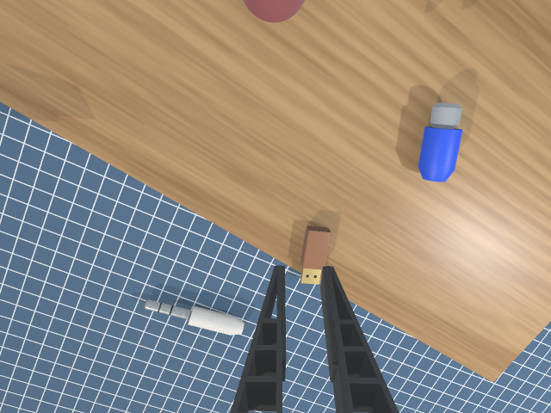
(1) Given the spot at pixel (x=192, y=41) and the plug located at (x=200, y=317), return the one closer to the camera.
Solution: The spot at pixel (x=192, y=41)
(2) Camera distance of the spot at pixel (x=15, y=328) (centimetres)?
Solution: About 23.9 cm
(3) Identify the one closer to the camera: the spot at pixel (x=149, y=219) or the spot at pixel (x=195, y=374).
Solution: The spot at pixel (x=149, y=219)
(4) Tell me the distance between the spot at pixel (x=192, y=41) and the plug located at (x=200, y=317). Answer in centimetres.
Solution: About 16.7 cm
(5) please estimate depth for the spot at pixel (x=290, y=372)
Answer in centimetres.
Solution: About 26.8 cm
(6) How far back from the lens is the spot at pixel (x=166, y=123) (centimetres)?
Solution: About 20.9 cm
